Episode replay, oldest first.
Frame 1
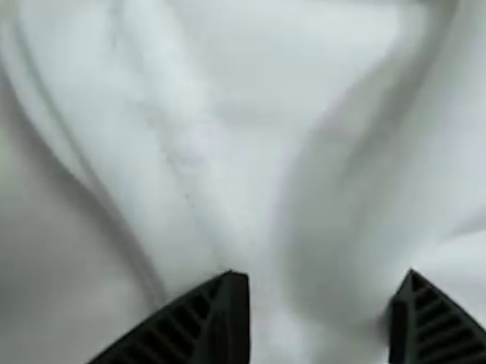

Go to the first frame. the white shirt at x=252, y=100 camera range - 127 millimetres
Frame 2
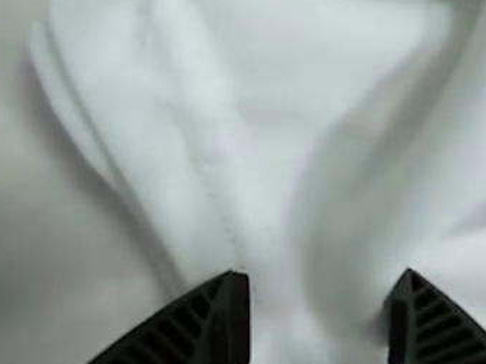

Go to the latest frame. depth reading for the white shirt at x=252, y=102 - 125 millimetres
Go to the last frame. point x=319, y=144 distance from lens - 132 millimetres
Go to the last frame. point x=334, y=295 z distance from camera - 140 millimetres
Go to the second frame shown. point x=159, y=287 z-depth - 143 millimetres
